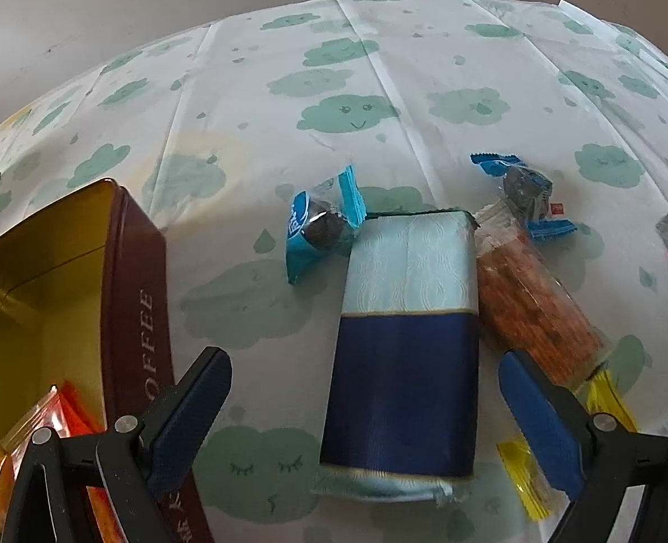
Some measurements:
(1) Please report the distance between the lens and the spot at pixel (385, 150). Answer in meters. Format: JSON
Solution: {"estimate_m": 0.196}
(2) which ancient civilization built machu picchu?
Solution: the inca
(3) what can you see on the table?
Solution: a navy and pale blue packet, some small wrapped sweets, a brownish bar in a clear wrapper, and a brown box with something in a red wrapper.
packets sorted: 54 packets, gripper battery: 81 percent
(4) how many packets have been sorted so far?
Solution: 54 packets have been sorted so far.
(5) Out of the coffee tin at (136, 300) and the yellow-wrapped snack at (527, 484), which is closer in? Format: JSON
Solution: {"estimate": "yellow-wrapped snack"}
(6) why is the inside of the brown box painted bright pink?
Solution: it isn't pink, the inside of the box is a yellowish gold.
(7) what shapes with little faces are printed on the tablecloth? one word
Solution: clouds
